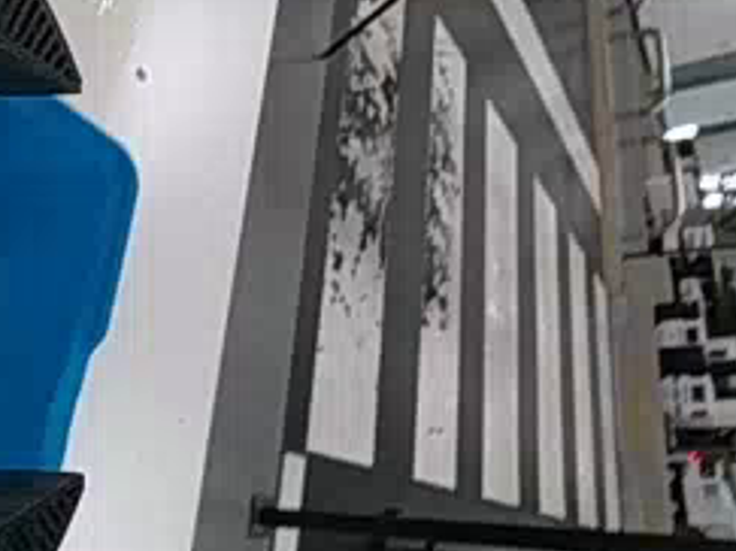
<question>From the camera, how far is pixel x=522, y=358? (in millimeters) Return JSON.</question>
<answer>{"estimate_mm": 3836}</answer>
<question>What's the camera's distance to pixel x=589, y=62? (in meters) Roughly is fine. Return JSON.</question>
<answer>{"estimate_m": 7.17}</answer>
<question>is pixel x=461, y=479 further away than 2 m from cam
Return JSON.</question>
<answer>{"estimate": true}</answer>
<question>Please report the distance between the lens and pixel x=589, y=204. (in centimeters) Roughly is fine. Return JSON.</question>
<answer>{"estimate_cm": 622}</answer>
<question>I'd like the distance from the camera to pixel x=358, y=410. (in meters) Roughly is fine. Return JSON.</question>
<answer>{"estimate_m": 2.19}</answer>
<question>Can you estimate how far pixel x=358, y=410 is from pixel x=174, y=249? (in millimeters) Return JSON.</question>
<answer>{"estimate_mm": 1746}</answer>
